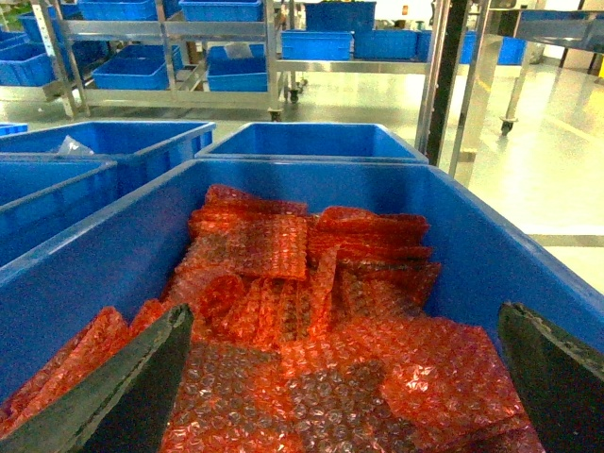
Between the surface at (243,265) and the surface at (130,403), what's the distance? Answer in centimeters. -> 32.6 centimetres
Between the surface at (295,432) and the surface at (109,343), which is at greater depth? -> the surface at (109,343)
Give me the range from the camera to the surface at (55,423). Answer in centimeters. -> 6.2 centimetres
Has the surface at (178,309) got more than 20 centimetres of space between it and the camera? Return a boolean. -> false
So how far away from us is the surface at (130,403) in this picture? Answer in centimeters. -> 7.2 centimetres
